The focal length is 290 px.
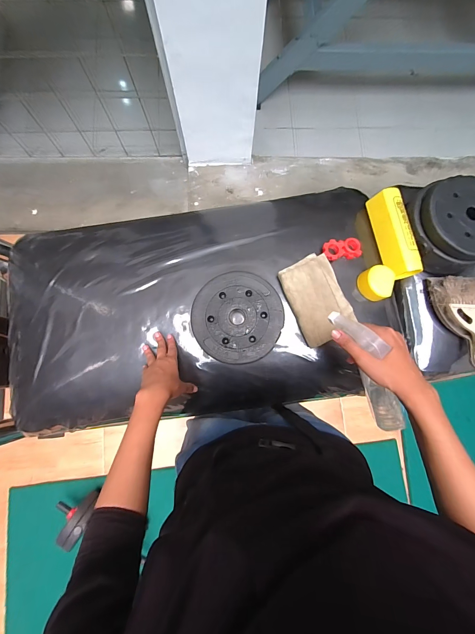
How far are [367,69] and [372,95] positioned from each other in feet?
0.513

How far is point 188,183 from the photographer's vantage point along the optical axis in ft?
4.130

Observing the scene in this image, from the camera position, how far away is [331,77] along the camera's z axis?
71.76 inches

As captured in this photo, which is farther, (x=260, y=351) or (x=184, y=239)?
(x=184, y=239)

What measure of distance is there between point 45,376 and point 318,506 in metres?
0.595

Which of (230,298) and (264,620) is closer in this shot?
(264,620)

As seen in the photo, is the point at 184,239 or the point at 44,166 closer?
the point at 184,239

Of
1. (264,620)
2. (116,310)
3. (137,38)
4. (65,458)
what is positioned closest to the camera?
(264,620)

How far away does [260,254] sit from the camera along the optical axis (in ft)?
1.981

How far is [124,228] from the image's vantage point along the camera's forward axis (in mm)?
633

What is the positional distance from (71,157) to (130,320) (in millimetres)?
1103

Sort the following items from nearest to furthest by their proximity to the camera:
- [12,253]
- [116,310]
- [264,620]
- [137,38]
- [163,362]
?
[264,620]
[163,362]
[116,310]
[12,253]
[137,38]

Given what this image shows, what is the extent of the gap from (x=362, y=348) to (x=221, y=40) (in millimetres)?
930

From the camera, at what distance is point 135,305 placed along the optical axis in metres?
0.598

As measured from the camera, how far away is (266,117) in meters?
1.634

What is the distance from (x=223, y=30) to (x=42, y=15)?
1.584m

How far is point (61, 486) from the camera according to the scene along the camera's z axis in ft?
3.830

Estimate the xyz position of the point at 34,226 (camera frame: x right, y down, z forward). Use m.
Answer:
(-0.877, -0.392, 1.250)

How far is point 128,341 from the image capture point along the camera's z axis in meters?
0.583

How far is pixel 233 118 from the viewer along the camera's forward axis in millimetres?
1045

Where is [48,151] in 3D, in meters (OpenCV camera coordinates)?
(-0.883, -0.772, 1.349)

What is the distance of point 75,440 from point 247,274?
1.051 meters

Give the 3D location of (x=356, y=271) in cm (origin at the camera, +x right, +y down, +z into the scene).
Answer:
(24.9, -9.5, 60.6)
